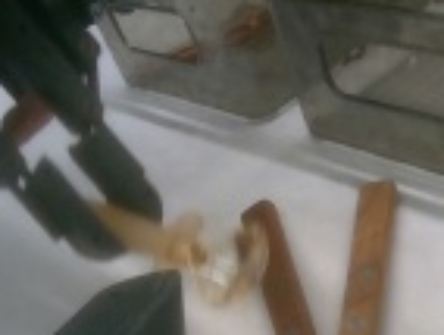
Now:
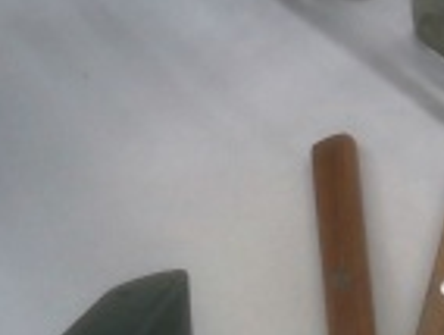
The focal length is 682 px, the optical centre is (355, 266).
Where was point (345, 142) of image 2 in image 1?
[267, 205]
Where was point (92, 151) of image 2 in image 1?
[61, 265]
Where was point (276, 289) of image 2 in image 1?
[228, 317]
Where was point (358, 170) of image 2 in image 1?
[280, 222]
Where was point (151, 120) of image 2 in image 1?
hidden
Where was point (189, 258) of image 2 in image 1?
hidden
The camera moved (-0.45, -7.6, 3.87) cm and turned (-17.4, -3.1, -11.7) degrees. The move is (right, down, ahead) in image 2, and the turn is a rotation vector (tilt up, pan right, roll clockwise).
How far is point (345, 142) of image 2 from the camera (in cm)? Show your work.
Match in image 1: (267, 205)
Lens distortion: small
With the camera's turn undone = (267, 205) rotated by (17.4, 3.1, 11.7) degrees = (336, -29)
Shift in y = -29 − 142 = -171 px
Pixels from centre = -29 − 266 = -295 px
Depth = (focal length × move down − pixels from centre × move ahead) ÷ shift = (682 × (-7.6) − (-295) × 3.87) ÷ (-171) = (-5183.2 − (-1141.65)) ÷ (-171) = -4041.55 ÷ (-171) = 23.6 cm
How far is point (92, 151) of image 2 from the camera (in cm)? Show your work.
Match in image 1: (61, 265)
Lens distortion: small
With the camera's turn undone = (61, 265) rotated by (17.4, 3.1, 11.7) degrees = (116, -5)
Shift in y = -5 − 151 = -156 px
Pixels from centre = -5 − 266 = -271 px
Depth = (focal length × move down − pixels from centre × move ahead) ÷ shift = (682 × (-7.6) − (-271) × 3.87) ÷ (-156) = (-5183.2 − (-1048.77)) ÷ (-156) = -4134.43 ÷ (-156) = 26.5 cm
